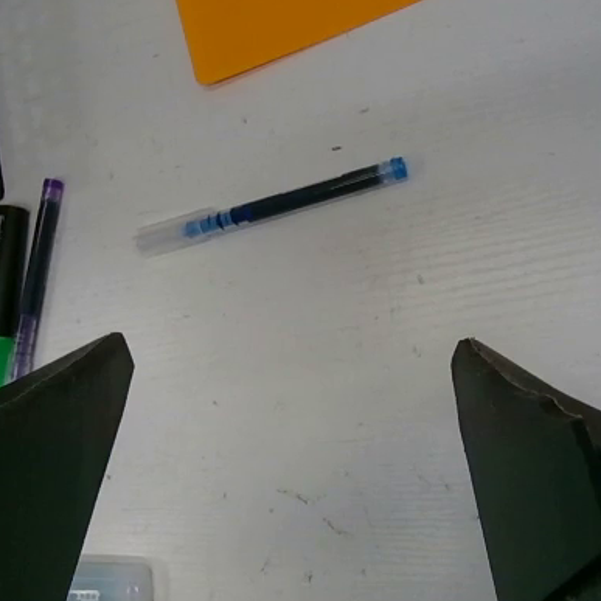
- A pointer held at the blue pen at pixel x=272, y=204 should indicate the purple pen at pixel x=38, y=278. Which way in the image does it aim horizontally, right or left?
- left
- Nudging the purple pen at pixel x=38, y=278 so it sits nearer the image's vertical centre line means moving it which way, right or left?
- right
